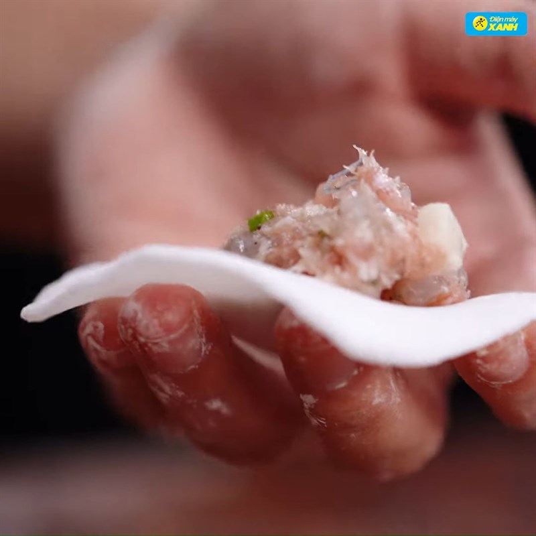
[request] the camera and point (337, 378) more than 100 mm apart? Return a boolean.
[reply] true
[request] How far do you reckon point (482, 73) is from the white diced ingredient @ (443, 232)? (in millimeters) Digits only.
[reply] 68
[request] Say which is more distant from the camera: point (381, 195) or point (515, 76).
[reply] point (515, 76)
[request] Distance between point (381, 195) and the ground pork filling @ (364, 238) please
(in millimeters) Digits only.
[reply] 11
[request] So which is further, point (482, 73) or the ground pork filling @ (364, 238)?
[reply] point (482, 73)
